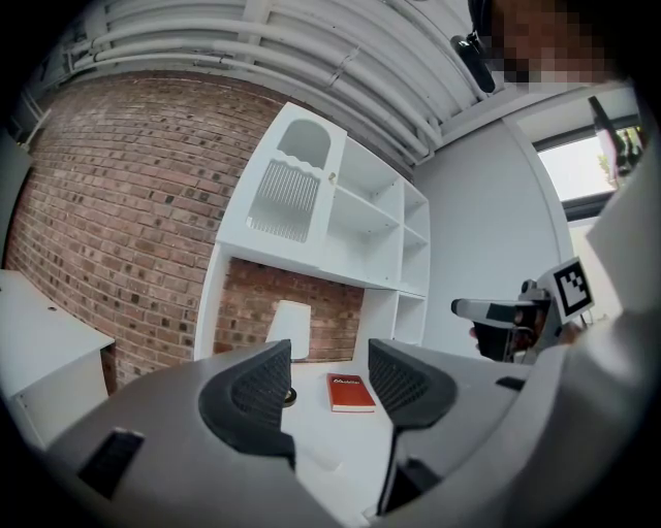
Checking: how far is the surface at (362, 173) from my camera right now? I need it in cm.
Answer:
That's 82.9 centimeters.
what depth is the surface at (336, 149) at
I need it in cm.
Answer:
It's 55.5 centimeters away.
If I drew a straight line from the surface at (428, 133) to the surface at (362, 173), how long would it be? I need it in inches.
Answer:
About 31.5 inches apart.
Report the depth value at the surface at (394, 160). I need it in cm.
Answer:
It's roughly 133.4 centimeters from the lens.
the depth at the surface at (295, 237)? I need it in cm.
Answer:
Somewhere near 45.0 centimeters.
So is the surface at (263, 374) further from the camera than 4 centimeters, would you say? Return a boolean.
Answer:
true
